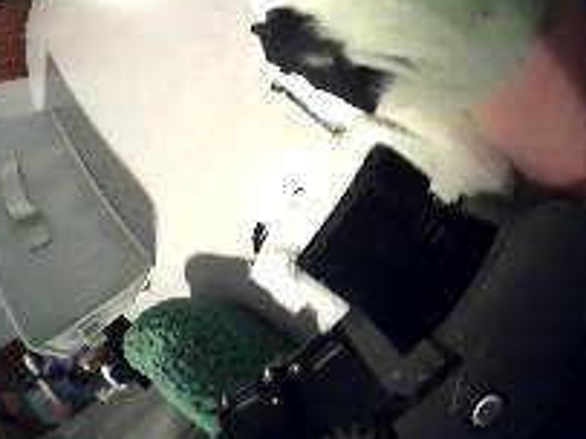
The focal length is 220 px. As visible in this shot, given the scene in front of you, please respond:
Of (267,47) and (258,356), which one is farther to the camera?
(258,356)

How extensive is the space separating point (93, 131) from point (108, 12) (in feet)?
0.420

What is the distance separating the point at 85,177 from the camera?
0.599ft

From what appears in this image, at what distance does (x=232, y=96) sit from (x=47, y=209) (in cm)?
24.0

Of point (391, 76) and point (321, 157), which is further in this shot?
point (321, 157)

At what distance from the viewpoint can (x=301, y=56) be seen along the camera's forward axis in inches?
3.05

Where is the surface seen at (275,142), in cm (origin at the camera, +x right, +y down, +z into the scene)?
(-0.7, -3.7, 10.2)

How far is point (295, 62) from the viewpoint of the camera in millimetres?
79

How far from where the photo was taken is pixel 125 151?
147mm

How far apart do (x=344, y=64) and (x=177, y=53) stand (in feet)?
0.315

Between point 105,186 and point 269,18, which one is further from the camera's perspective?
point 105,186

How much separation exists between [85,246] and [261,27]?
0.248 metres

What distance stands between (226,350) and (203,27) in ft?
0.630

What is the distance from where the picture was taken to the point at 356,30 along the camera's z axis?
66 mm

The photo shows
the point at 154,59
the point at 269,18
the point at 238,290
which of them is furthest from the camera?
the point at 238,290

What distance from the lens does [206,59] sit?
0.088 meters

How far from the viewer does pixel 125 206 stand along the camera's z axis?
188 mm

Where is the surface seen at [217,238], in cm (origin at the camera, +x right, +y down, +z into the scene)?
(-5.3, 1.5, 15.2)

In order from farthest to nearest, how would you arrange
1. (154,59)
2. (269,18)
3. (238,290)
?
(238,290), (154,59), (269,18)

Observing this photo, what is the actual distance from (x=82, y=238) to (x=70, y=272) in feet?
0.132

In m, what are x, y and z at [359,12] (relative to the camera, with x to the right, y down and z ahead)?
(0.033, -0.077, 0.062)

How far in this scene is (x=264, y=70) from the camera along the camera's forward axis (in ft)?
0.278

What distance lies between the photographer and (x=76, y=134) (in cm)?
17.0
